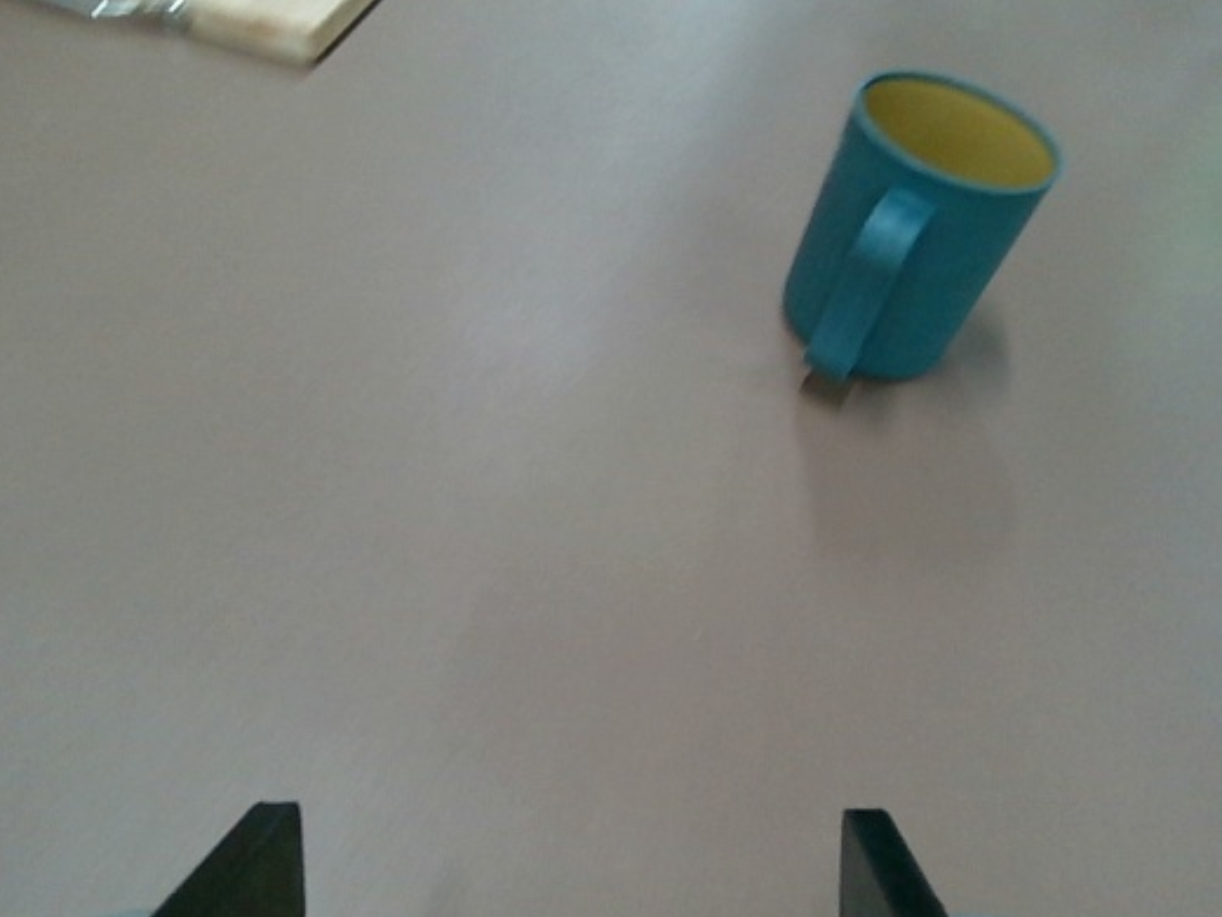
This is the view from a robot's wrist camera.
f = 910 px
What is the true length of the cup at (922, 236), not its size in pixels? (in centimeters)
Probably 13.6 centimeters.
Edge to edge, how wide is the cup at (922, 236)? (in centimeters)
Something like 7.4 centimeters.
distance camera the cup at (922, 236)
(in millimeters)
The camera is 325 millimeters from the cup at (922, 236).
